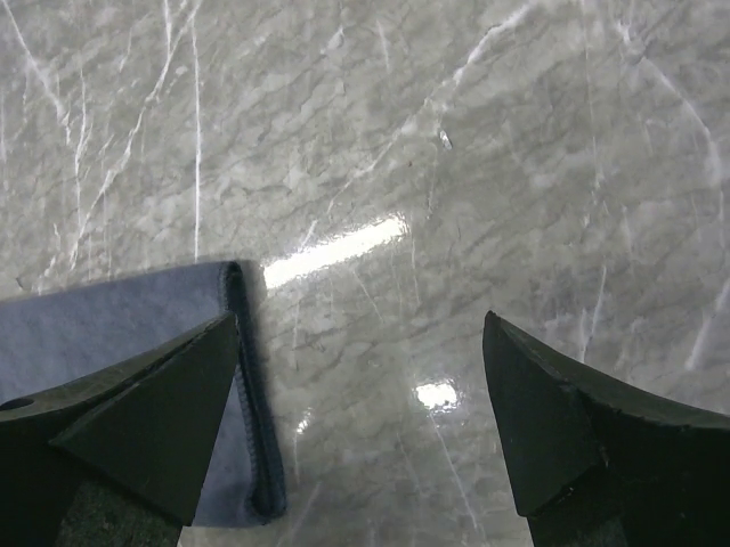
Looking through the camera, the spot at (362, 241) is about 9.7 in away.
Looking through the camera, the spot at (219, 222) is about 10.9 in away.
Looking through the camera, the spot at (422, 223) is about 9.3 in away.
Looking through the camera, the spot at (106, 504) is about 3.1 in away.
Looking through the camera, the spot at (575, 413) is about 3.2 in away.
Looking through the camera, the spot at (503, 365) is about 4.9 in away.
